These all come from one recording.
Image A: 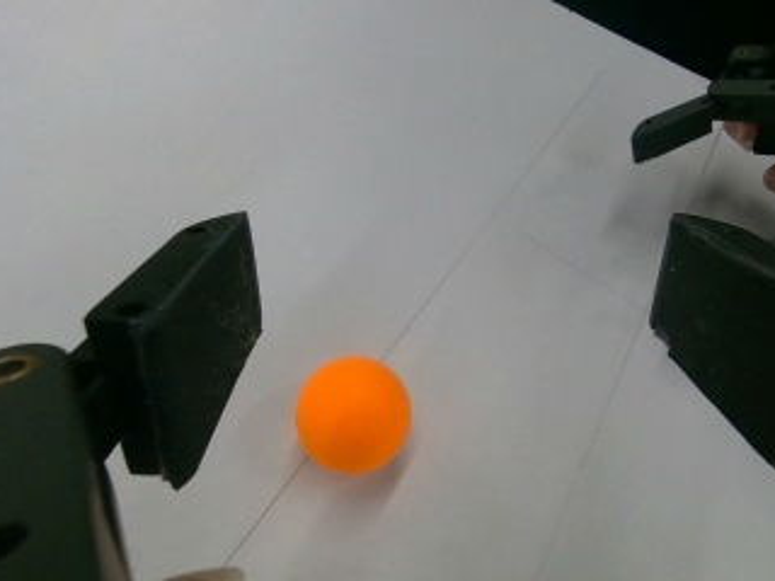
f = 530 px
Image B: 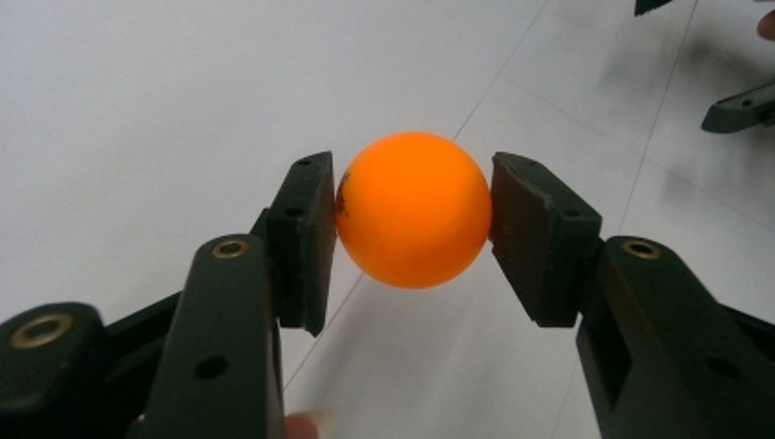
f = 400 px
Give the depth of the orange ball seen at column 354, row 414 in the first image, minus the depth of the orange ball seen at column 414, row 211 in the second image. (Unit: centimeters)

6.5 cm.

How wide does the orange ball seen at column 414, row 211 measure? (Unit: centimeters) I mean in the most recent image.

4.3 cm.

